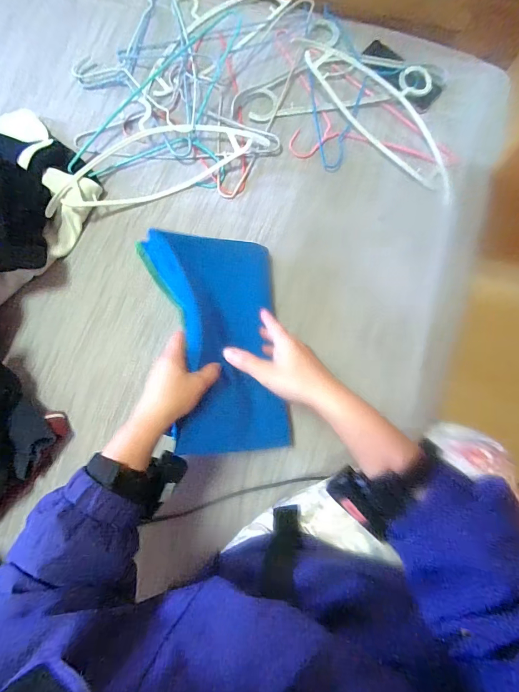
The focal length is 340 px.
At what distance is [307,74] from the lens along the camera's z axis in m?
0.635

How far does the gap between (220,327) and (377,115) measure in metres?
0.524

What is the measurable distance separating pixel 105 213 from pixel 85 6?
448mm

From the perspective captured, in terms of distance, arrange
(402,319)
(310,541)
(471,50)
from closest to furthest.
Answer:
1. (310,541)
2. (402,319)
3. (471,50)

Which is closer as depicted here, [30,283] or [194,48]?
[30,283]

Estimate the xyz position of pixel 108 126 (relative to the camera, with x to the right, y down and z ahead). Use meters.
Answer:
(-0.275, -0.399, 0.622)

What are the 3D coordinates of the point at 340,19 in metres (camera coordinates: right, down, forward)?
(0.157, -0.635, 0.666)

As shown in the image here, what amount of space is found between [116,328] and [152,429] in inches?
10.43

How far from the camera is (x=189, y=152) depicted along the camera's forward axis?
0.622 m

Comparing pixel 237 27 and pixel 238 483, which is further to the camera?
pixel 237 27

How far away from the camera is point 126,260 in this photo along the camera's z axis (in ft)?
1.917

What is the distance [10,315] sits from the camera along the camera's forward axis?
1.842 ft

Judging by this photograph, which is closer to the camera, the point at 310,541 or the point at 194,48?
the point at 310,541

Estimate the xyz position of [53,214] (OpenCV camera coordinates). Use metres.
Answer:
(-0.346, -0.221, 0.575)

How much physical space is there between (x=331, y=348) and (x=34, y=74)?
763mm

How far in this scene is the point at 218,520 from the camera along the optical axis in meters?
0.516

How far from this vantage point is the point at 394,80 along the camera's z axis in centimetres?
64.2

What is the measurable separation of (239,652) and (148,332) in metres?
0.433

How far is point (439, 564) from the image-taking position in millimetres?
267

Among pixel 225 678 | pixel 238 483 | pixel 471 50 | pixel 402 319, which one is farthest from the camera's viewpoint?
pixel 471 50

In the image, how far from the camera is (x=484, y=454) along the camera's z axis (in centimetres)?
45.6

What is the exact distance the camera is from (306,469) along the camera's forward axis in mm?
530

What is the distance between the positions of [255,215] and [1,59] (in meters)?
0.588
